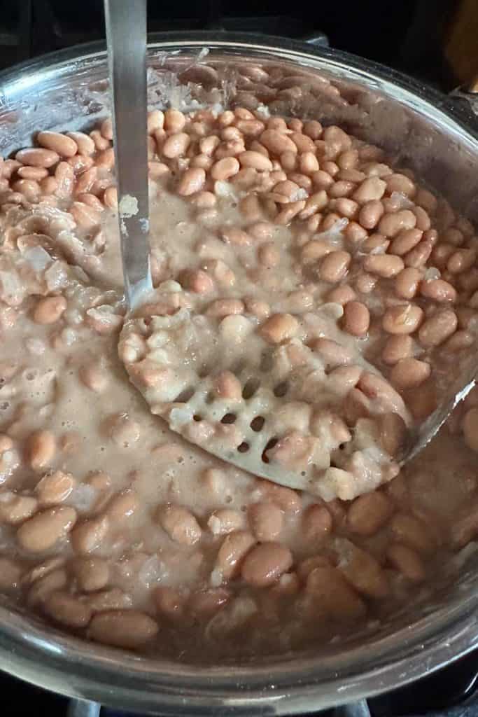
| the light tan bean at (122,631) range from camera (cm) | 25.7 |
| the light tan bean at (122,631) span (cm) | 1.6 |
